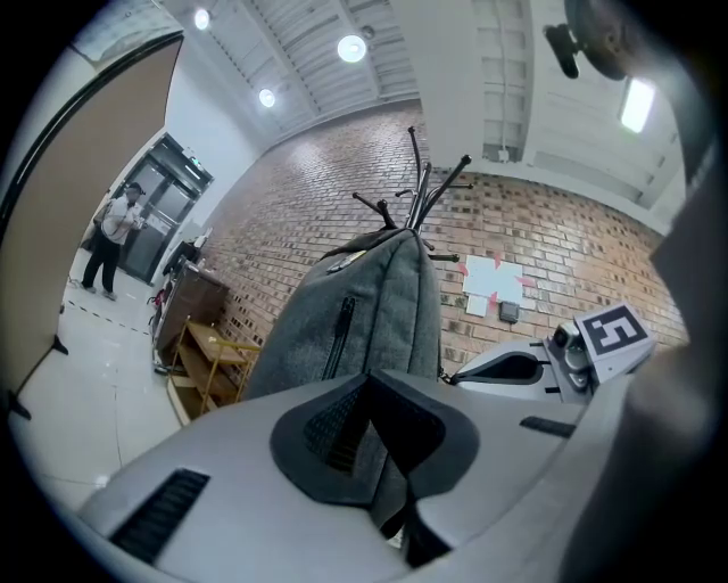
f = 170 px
<question>Give the pixel coordinates of the side pocket zipper.</question>
<answer>(338,331)</answer>
<question>Estimate the distance from the camera to the point at (399,330). Use centimetres. Leave out the unit.</question>
<answer>16</answer>
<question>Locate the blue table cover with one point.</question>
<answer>no blue table cover in this image</answer>
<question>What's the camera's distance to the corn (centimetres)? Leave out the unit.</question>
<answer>not visible</answer>
